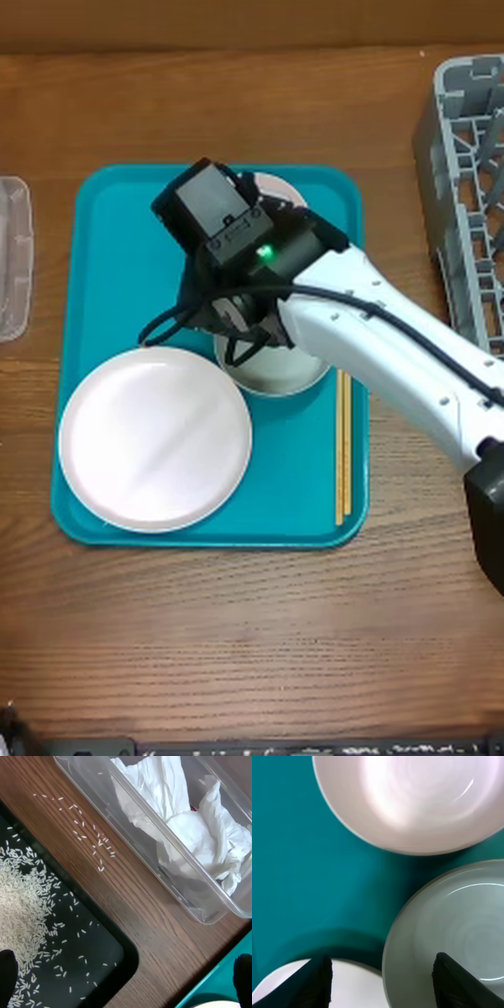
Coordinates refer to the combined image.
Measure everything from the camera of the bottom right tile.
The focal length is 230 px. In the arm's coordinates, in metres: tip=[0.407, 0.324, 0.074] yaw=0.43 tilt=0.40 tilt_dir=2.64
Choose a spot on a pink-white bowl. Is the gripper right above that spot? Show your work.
Pink-white bowl: pixel (425, 798)
Spot straight below the gripper: (407, 916)
Error right in the image ~ 0.012 m
Error up in the image ~ 0.083 m
Image right, in the arm's axes = (cos(yaw), sin(yaw)) = (cos(0.43), sin(0.43)) = (0.909, 0.417)
Image up, in the arm's axes = (-sin(yaw), cos(yaw)) = (-0.417, 0.909)
Move = error right * image right + error up * image up = 0.012 * (0.909, 0.417) + 0.083 * (-0.417, 0.909) = (-0.024, 0.080) m
Target = tip + move = (0.407, 0.324) + (-0.024, 0.080) = (0.383, 0.404) m
Length of the move = sqrt((-0.024)**2 + 0.080**2) = 0.084 m
Lined up (within 0.02 m)? 0.084 >= 0.02, so no
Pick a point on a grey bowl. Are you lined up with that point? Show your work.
Grey bowl: pixel (495, 930)
Spot straight below the gripper: (407, 916)
Error right in the image ~ 0.058 m
Error up in the image ~ -0.003 m
Image right, in the arm's axes = (cos(yaw), sin(yaw)) = (cos(0.43), sin(0.43)) = (0.909, 0.417)
Image up, in the arm's axes = (-sin(yaw), cos(yaw)) = (-0.417, 0.909)
Move = error right * image right + error up * image up = 0.058 * (0.909, 0.417) + (-0.003) * (-0.417, 0.909) = (0.054, 0.021) m
Target = tip + move = (0.407, 0.324) + (0.054, 0.021) = (0.461, 0.345) m
Length of the move = sqrt(0.054**2 + 0.021**2) = 0.058 m
Lined up (within 0.02 m)? 0.058 >= 0.02, so no
